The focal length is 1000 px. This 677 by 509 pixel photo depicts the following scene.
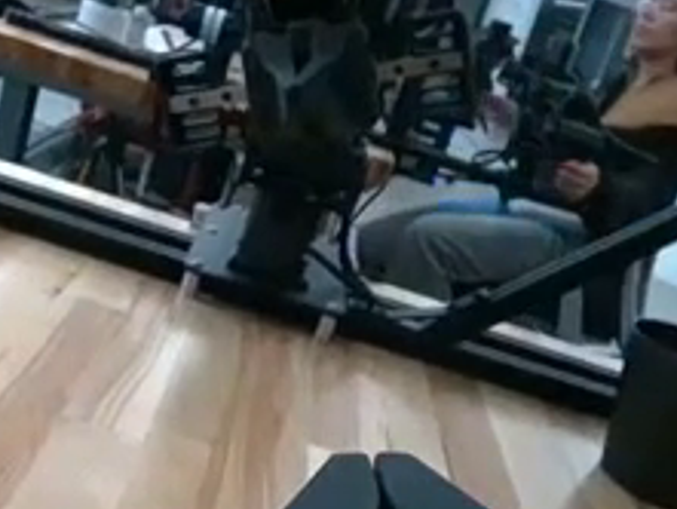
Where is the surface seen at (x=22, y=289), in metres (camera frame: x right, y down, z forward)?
(-0.213, 0.024, 0.661)

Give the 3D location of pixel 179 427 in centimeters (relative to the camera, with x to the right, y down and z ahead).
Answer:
(-8.9, 9.7, 54.6)

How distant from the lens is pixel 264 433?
22.76 inches

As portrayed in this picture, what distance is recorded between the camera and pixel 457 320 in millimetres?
800

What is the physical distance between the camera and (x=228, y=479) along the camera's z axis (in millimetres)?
511

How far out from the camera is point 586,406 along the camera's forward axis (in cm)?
80.7

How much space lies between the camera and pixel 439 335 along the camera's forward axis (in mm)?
796

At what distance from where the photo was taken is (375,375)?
732mm

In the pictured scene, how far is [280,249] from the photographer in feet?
2.551

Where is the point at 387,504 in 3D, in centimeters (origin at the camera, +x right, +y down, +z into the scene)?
(0.4, 2.3, 8.9)

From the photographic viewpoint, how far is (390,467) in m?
0.098

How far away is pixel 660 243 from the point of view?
76.1 cm

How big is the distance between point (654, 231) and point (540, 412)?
16.1 centimetres

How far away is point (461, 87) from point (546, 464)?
0.260 meters

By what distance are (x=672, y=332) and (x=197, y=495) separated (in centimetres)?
40.0

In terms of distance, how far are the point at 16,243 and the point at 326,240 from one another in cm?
24.4
